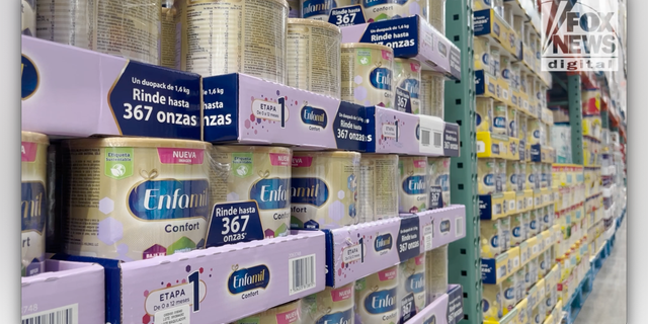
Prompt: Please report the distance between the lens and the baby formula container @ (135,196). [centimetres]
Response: 73.5 cm

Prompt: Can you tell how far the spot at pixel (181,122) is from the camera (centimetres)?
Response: 80.8 cm

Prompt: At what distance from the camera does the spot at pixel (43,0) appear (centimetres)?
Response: 72.0 cm

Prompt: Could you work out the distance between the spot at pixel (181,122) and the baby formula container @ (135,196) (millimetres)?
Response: 116 mm

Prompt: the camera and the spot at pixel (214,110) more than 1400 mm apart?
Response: no

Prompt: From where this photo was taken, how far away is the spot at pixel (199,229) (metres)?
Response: 0.799 m

